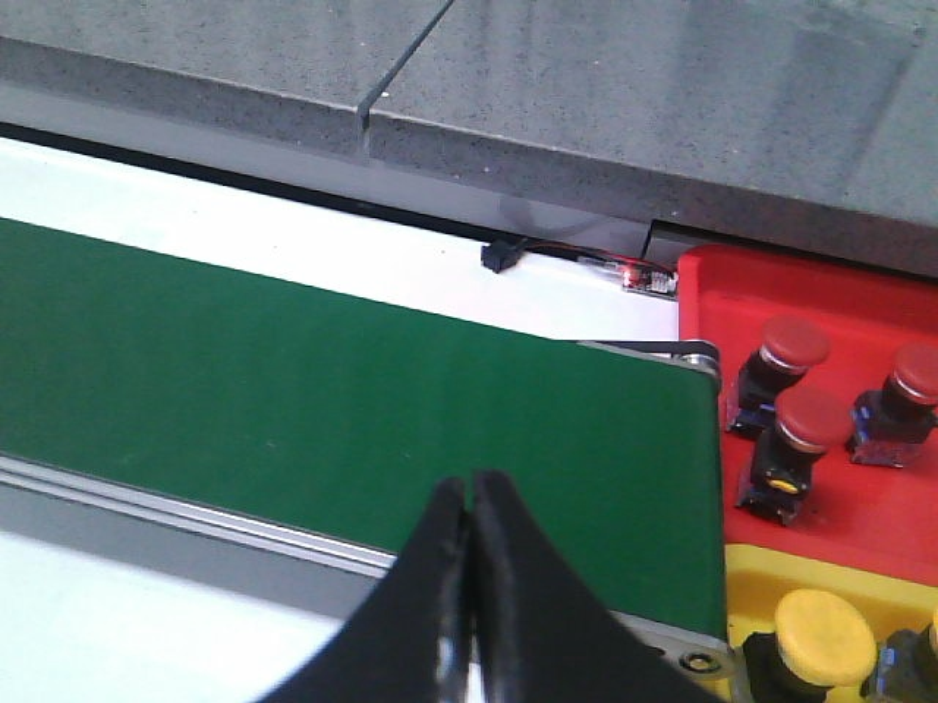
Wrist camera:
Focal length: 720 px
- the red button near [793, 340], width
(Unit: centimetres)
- 3.5 centimetres
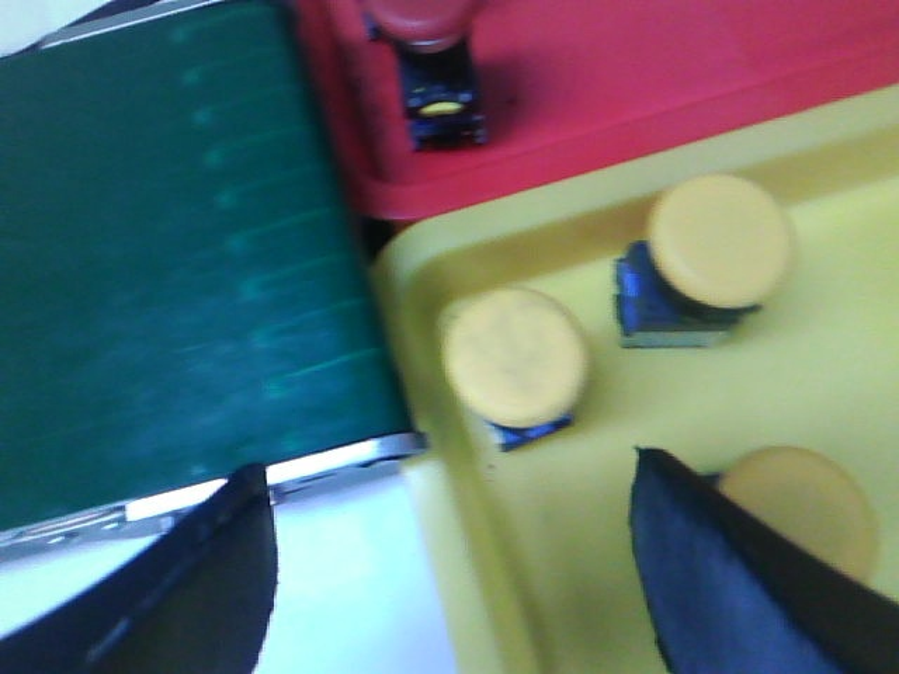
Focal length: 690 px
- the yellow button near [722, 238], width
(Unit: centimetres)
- 3.8 centimetres
